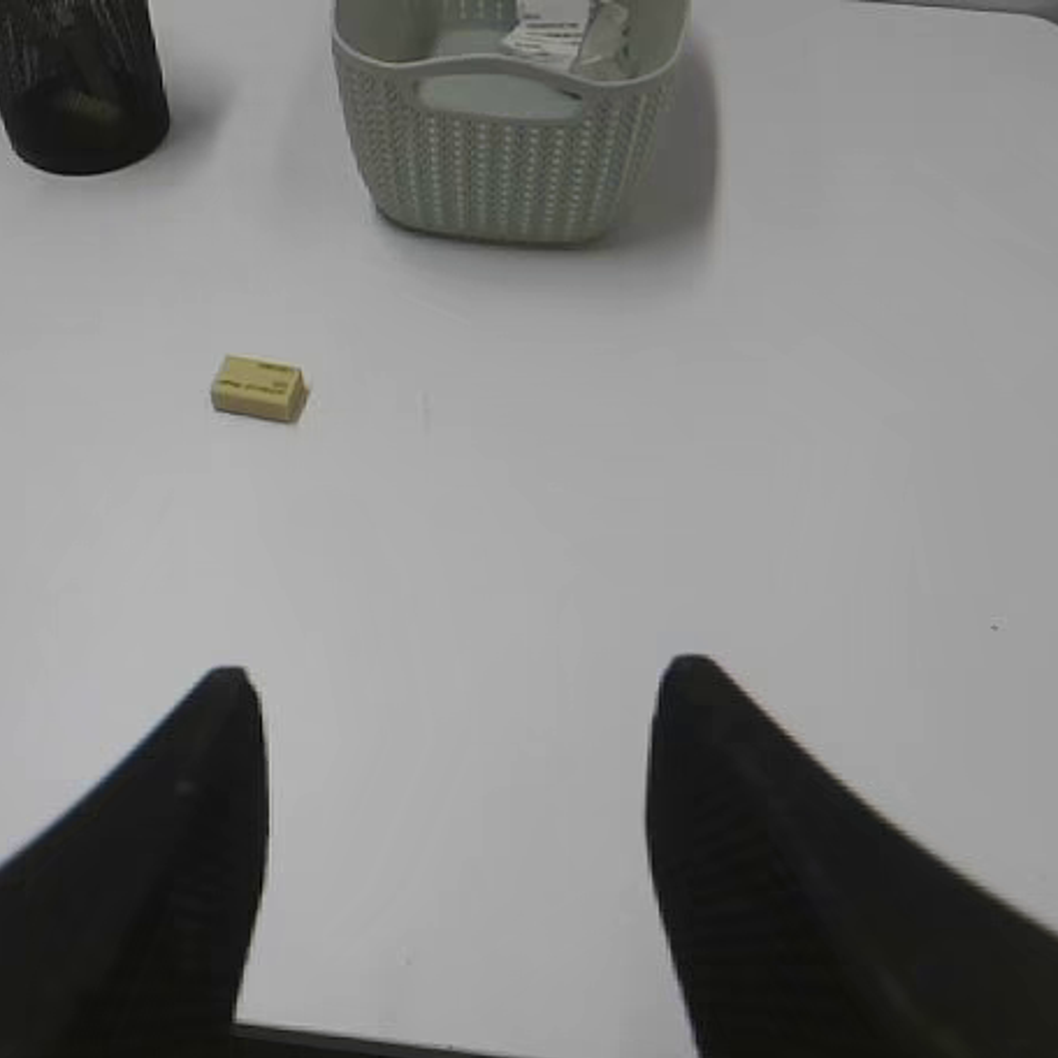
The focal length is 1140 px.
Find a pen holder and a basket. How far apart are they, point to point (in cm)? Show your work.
Pen holder: at (70, 63), depth ≈ 50.5 cm
Basket: at (479, 145), depth ≈ 46.4 cm
Offset in the image plane ≈ 18.6 cm
Depth offset = 50.5 − 46.4 = 4.1 cm
Distance = √(offset in the image plane² + depth offset²) = √(18.6² + 4.1²) = 19.0 cm
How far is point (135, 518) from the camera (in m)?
0.415
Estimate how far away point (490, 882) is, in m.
0.334
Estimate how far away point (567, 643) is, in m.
0.384
